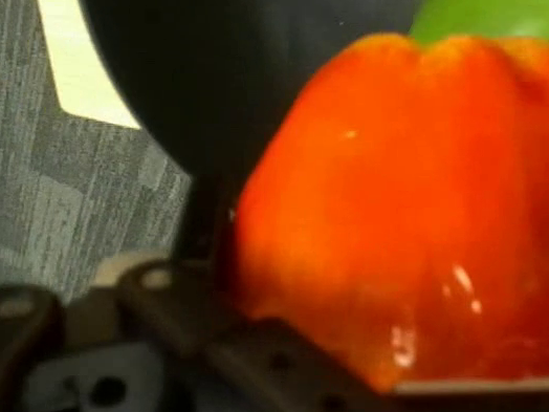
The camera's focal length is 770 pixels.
From this vantage point, how far off is the surface at 447,395? Use cm.
Answer: 9.1
If you measured straight from the surface at 338,323 to the surface at 468,352 with a ruler, what would you get? Use cm.
Answer: 2.0
Check which of the surface at 448,20 and the surface at 468,352 is farther from the camera.
Answer: surface at 448,20
checking depth order, the surface at 20,207 or the surface at 111,300 nearer the camera?
Answer: surface at 111,300
Distance of the surface at 338,323 from the lens? Use cm.
Answer: 11.6
